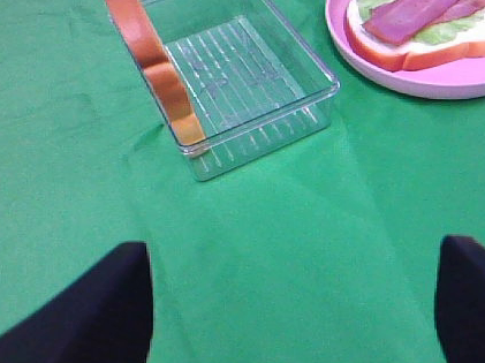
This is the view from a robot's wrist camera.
- Is the claw currently positioned left of the bacon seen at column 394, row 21? Format: JSON
- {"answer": true}
- Is the tool center point of the end effector to the right of the sandwich? Format: JSON
- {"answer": false}
